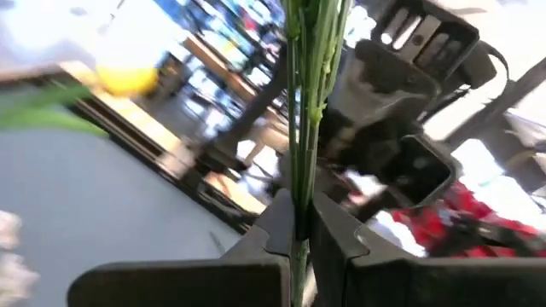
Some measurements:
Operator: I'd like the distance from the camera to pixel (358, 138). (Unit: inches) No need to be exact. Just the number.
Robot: 8
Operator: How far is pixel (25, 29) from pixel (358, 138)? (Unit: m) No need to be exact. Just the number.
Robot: 2.81
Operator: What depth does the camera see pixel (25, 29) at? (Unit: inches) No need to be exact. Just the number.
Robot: 80
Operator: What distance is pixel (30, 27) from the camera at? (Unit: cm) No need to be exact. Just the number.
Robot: 208
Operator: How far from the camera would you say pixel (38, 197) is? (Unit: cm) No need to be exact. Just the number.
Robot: 41
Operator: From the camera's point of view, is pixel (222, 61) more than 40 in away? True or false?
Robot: True.
